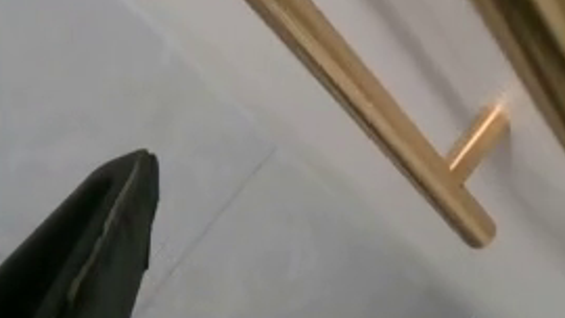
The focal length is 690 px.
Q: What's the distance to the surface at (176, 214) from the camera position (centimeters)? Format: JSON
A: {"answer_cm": 60.3}
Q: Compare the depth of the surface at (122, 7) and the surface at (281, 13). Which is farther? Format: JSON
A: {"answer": "surface at (122, 7)"}
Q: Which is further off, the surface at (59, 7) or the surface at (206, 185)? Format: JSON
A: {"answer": "surface at (206, 185)"}
